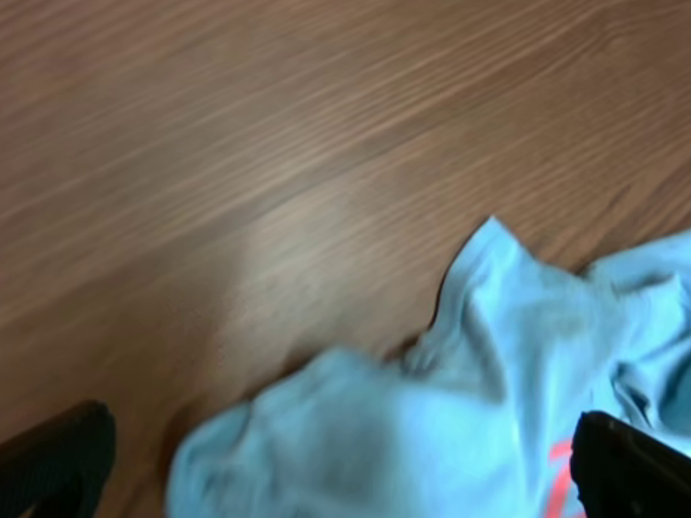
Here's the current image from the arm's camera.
**What's nearer the camera in this picture, the spot at (119, 478) or the spot at (381, 49)?**
The spot at (119, 478).

**distance from camera to the spot at (18, 321)? Roughly is fine.**
Approximately 8 in.

**Based on this photo, what's the distance between the spot at (18, 321) and the spot at (630, 42)? Roughly is fine.**
Approximately 15 in.

**How far from the camera would you say the spot at (293, 303) is? Roughly is fine.**
Approximately 9 in.

**Of the spot at (501, 327) and the spot at (568, 198), which one is farther from the camera?**
The spot at (568, 198).

**Depth to the spot at (630, 42), please. Roughly is fine.**
Approximately 12 in.

**The spot at (293, 303) to the spot at (381, 49), how far? Roughly is fine.**
Approximately 6 in.

